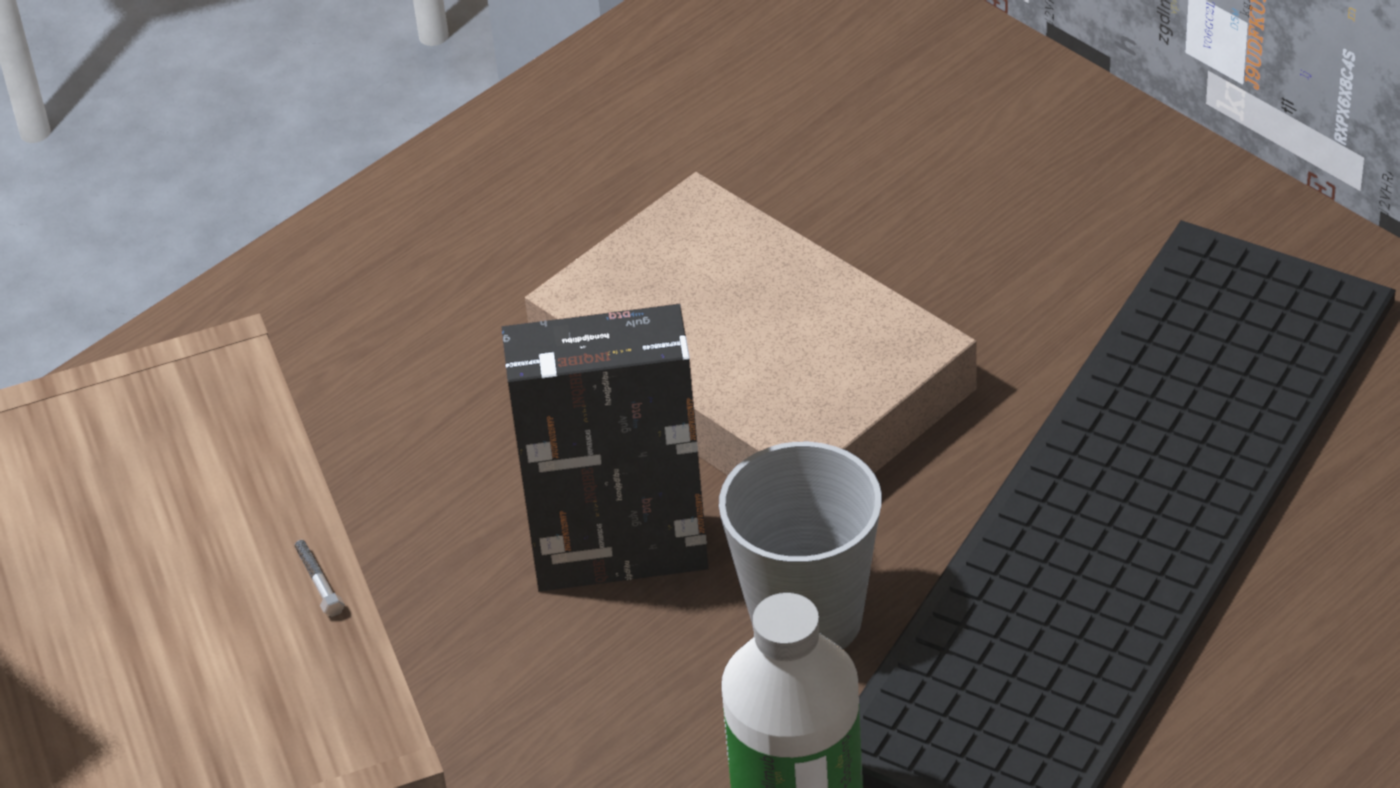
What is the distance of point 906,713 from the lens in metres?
1.651

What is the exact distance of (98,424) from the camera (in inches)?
54.74

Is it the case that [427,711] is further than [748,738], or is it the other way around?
[427,711]

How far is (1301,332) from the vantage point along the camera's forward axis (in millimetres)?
1816

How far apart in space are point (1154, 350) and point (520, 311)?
1.182 ft

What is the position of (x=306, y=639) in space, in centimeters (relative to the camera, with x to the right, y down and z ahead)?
(-15.4, 9.6, 130.0)

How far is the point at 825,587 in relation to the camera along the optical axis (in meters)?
1.646

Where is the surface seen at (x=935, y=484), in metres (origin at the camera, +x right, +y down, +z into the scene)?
(0.126, 0.049, 1.777)

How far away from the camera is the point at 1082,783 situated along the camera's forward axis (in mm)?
1614

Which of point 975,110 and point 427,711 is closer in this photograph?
point 427,711

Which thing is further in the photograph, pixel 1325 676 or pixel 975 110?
pixel 975 110

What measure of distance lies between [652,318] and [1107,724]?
11.89 inches

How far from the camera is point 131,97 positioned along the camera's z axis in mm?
3081

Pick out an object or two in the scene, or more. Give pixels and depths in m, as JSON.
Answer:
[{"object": "box", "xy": [772, 329], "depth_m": 1.812}]

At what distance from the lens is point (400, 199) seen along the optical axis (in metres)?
1.964

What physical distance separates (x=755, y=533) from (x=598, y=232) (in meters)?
0.300

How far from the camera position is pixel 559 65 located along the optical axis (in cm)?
204.1

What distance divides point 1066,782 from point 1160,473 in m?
0.212
